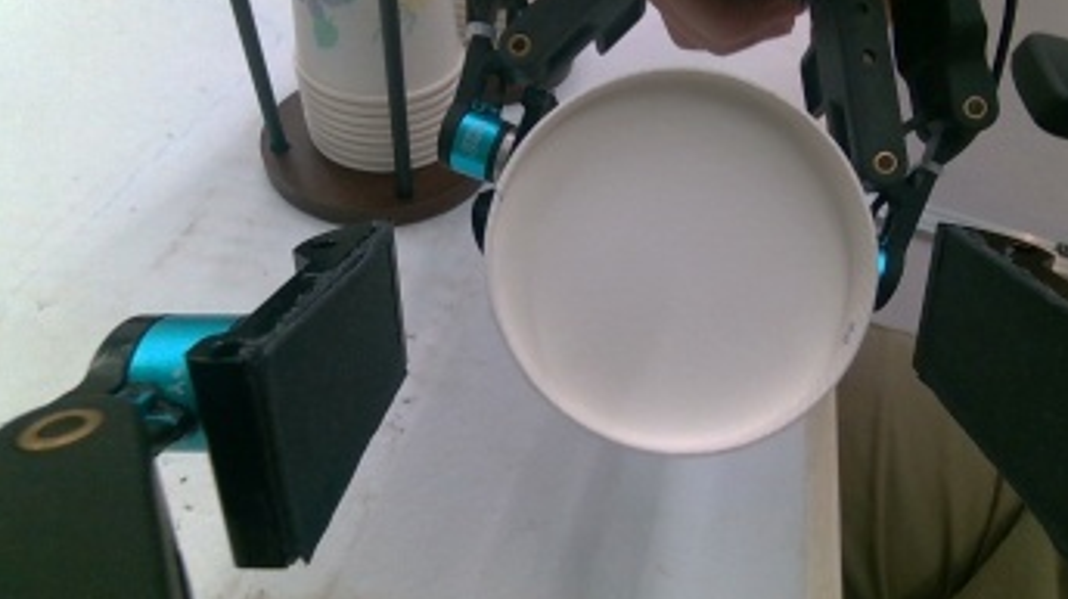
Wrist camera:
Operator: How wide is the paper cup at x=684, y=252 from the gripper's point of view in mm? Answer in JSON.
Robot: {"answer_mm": 59}
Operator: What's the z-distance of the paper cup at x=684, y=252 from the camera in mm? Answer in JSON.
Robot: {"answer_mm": 103}
